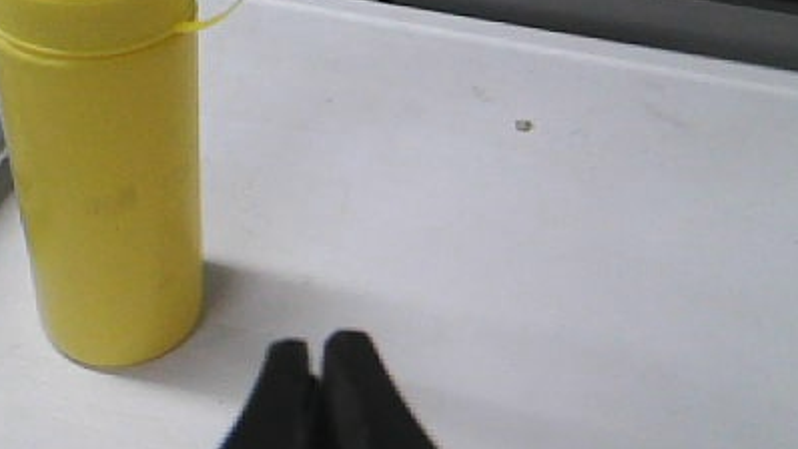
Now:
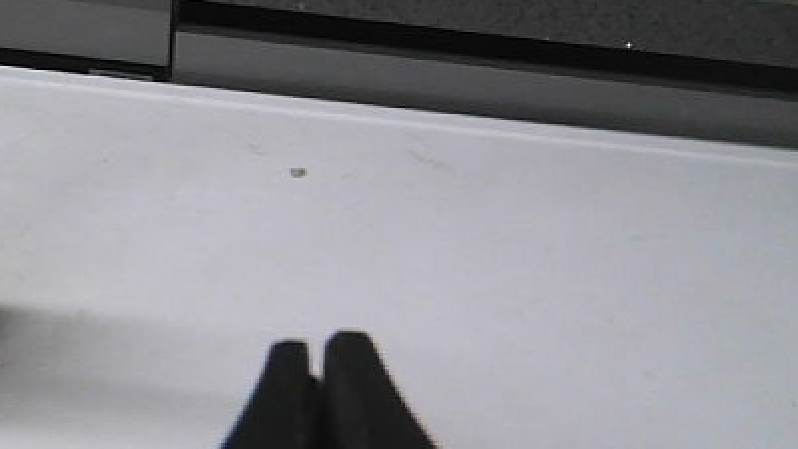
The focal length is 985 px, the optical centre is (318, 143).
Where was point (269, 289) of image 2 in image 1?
[491, 266]
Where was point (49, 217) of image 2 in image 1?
[275, 163]
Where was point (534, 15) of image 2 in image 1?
out of view
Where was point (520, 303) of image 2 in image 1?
[761, 306]
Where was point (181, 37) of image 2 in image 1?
out of view
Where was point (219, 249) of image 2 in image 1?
[441, 213]
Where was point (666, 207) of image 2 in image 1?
out of view
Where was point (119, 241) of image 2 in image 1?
[342, 196]
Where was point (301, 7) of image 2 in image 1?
out of view
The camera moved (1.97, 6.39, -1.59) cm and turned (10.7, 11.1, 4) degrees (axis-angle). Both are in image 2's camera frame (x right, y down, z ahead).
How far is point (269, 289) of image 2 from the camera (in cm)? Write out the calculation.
Match in image 1: (491, 266)
Lens distortion: small
Corrected for the turn = (491, 266) rotated by (-10.7, -11.1, -4) degrees = (316, 450)
Disparity in y = 450 - 289 = 161 px
Pixels from centre = 450 - 143 = 307 px
Depth = (focal length * move down - pixels from centre * move ahead) / disparity = (985 * 6.39 - 307 * (-1.59)) / 161 = (6294.15 - (-488.13)) / 161 = 6782.28 / 161 = 42.1 cm
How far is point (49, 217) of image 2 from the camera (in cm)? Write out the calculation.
Match in image 1: (275, 163)
Lens distortion: small
Corrected for the turn = (275, 163) rotated by (-10.7, -11.1, -4) degrees = (84, 364)
Disparity in y = 364 - 217 = 147 px
Pixels from centre = 364 - 143 = 221 px
Depth = (focal length * move down - pixels from centre * move ahead) / disparity = (985 * 6.39 - 221 * (-1.59)) / 147 = (6294.15 - (-351.39)) / 147 = 6645.54 / 147 = 45.2 cm
